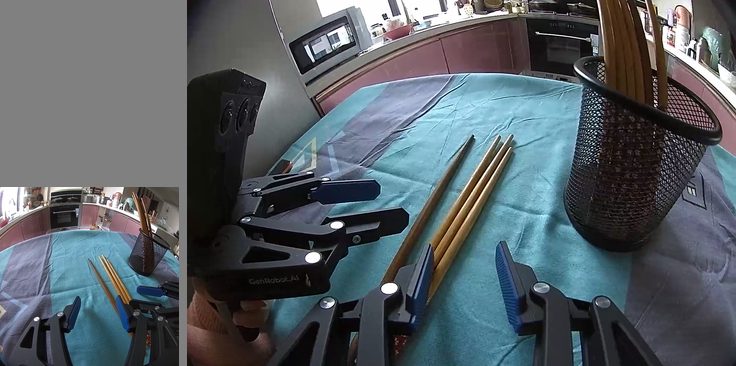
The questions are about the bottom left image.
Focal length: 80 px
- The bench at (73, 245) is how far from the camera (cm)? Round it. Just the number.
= 24
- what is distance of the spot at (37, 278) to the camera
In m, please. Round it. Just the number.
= 0.15
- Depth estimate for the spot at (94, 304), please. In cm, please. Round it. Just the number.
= 13
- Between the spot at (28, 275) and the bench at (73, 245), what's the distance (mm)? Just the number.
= 150
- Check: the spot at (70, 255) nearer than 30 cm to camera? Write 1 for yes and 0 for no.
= 1
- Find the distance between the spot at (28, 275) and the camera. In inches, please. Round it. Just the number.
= 6
